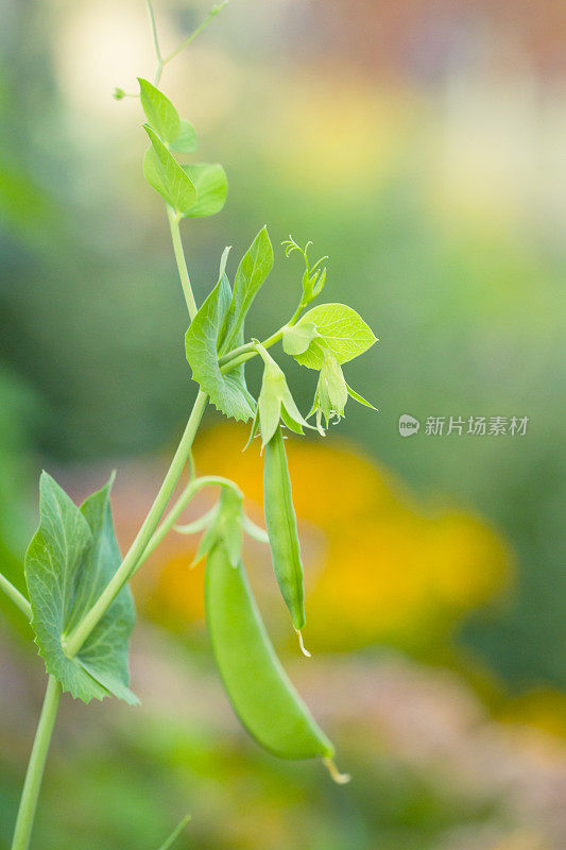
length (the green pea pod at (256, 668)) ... 6.5 cm
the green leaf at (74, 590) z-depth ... 30.5 cm
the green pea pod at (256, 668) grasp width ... 1.5 cm
